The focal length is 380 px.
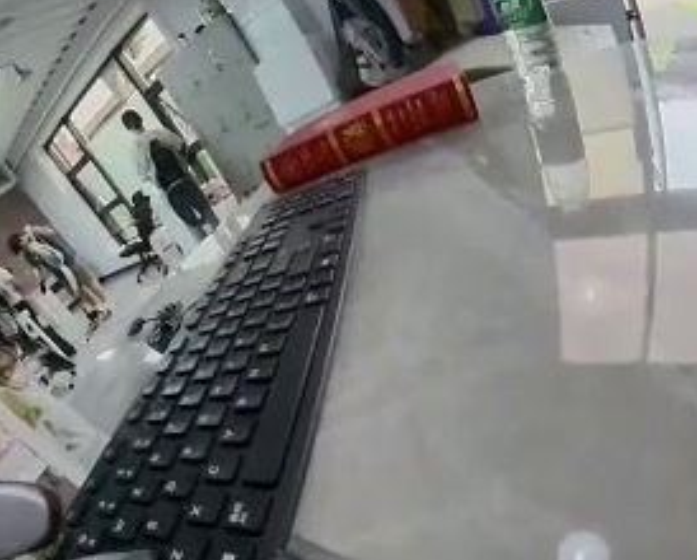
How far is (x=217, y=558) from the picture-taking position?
102 mm

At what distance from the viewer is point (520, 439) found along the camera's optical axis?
0.130 meters

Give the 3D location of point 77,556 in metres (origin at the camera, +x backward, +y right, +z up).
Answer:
(-0.110, -0.111, -0.121)

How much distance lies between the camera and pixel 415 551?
0.106 m

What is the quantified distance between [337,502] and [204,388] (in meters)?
0.098

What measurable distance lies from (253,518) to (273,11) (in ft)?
10.688

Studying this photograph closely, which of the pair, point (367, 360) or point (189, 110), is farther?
point (189, 110)

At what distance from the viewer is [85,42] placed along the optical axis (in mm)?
3267

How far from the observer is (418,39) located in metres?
2.397

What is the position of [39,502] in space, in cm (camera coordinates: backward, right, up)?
(-8.3, -9.7, -7.2)

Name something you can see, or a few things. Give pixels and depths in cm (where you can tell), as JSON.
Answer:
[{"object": "red book", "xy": [375, 128], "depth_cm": 47.1}, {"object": "keyboard", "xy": [237, 400], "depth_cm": 17.1}, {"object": "water bottle", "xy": [532, 42]}]

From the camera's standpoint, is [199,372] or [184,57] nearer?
[199,372]

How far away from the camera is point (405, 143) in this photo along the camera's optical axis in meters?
0.475

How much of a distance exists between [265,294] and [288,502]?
15.4 centimetres

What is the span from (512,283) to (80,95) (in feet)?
18.108

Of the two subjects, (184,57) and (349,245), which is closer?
(349,245)

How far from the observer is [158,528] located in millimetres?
116

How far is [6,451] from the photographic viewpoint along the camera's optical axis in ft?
3.155
